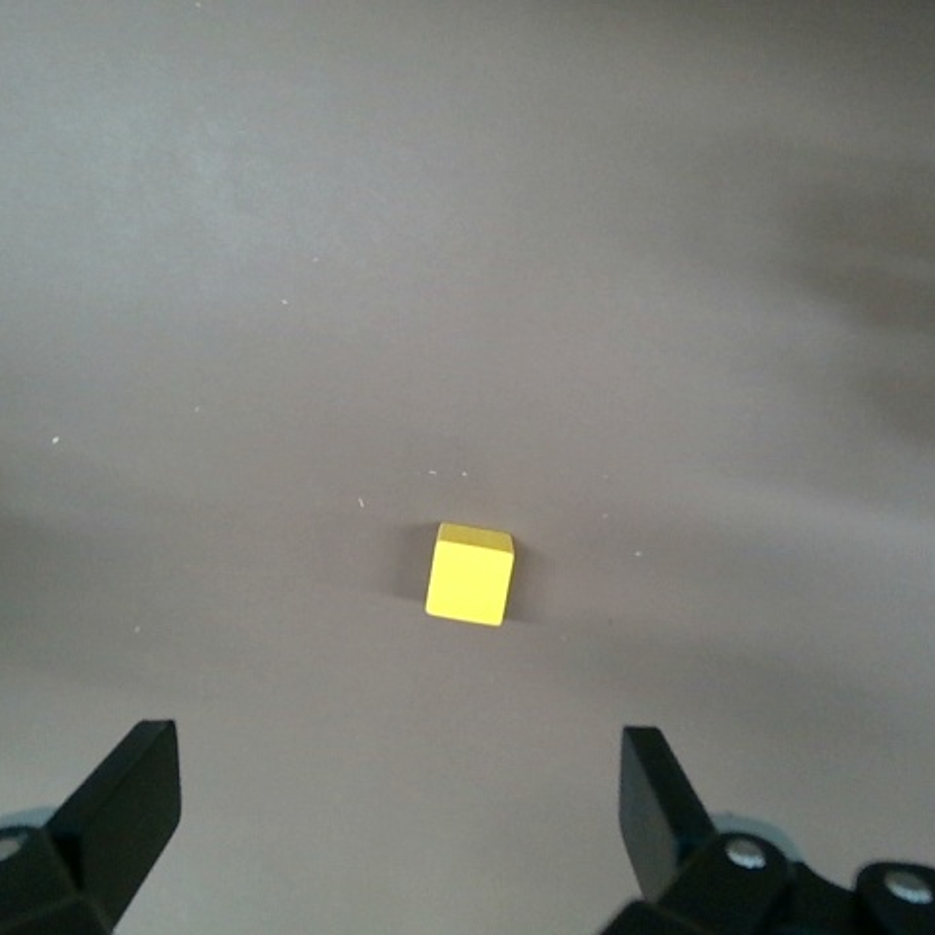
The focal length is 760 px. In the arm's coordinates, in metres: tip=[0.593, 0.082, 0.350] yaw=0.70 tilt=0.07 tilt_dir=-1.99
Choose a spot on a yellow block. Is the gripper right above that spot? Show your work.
Yellow block: at (472, 573)
Going straight down, the gripper lands at: (470, 481)
Gap right in the picture ≈ 0.003 m
Gap up in the picture ≈ -0.051 m
Picture right, in the arm's axes = (cos(yaw), sin(yaw)) = (cos(0.70), sin(0.70)) = (0.765, 0.644)
Picture up, in the arm's axes = (-sin(yaw), cos(yaw)) = (-0.644, 0.765)
Move = gap right * picture right + gap up * picture up = 0.003 * (0.765, 0.644) + (-0.051) * (-0.644, 0.765) = (0.035, -0.037) m
Target = tip + move = (0.593, 0.082) + (0.035, -0.037) = (0.628, 0.045) m
Distance to move = sqrt(0.035^2 + (-0.037)^2) = 0.051 m
Lined up (within 0.02 m)? 0.051 >= 0.02, so no
